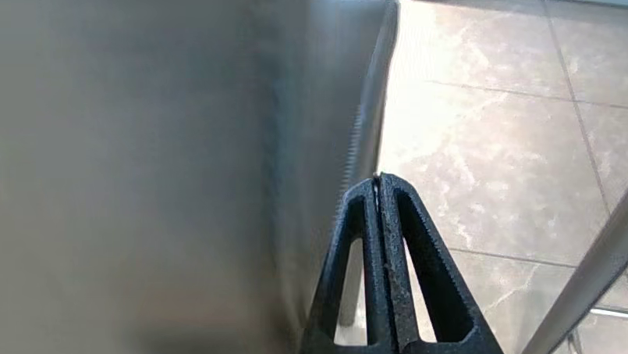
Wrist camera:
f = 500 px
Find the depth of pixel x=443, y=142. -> 1246 mm
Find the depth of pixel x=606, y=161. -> 1203 mm
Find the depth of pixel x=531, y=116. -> 1329 mm
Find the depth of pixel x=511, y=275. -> 957 mm
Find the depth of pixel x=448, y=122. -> 1304 mm
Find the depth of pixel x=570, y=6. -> 1770 mm
